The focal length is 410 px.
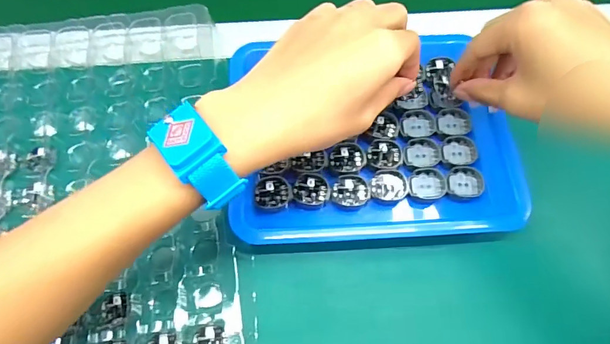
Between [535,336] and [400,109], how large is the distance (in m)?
0.197

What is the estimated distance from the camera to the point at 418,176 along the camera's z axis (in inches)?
12.53

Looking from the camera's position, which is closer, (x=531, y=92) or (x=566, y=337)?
(x=531, y=92)

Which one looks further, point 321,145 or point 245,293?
point 245,293

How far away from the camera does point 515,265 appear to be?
12.20 inches

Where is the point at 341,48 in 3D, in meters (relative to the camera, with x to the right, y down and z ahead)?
(0.020, -0.068, 0.223)

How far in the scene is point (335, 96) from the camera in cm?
22.1

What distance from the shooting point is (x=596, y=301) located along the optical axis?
0.299 m

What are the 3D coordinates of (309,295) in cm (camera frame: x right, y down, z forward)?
(0.3, 8.8, 28.9)

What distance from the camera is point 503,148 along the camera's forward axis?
313 mm

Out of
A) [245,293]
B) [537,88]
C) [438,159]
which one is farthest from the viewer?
[438,159]

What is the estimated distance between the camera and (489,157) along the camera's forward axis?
0.317 m

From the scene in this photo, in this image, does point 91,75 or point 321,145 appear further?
point 91,75

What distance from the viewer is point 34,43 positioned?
35.4 cm

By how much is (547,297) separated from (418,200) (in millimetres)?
118

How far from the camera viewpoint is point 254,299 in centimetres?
28.6

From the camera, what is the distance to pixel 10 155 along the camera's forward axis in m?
0.317

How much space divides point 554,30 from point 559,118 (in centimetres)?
5.0

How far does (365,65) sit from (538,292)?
220 millimetres

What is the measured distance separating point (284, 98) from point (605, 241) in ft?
0.891

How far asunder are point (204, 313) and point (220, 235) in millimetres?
53

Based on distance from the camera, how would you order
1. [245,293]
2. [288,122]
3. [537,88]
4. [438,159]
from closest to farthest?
1. [288,122]
2. [537,88]
3. [245,293]
4. [438,159]

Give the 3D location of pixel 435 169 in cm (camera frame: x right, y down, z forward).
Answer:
(10.3, -0.2, 31.9)
